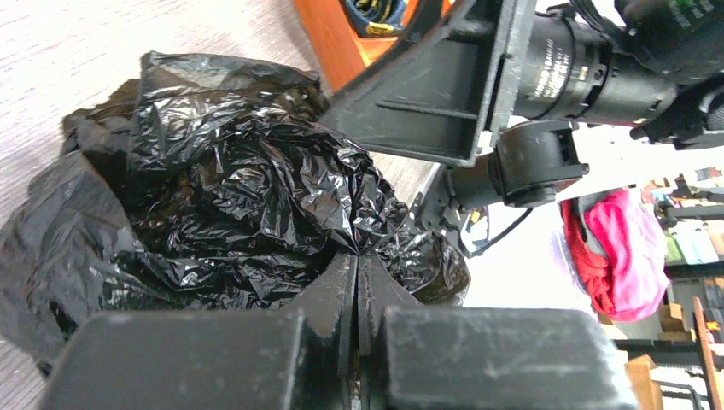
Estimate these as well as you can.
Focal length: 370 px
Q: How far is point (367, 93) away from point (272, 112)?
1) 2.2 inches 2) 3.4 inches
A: 1)
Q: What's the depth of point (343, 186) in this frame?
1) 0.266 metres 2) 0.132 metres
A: 2)
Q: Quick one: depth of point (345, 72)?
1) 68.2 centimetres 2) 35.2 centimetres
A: 2)
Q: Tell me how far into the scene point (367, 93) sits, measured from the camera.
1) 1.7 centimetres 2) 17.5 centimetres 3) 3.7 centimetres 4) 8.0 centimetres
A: 2)
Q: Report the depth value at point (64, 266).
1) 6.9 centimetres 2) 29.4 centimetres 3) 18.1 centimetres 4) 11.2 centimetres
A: 4)
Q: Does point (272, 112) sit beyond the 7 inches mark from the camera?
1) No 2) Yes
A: 1)
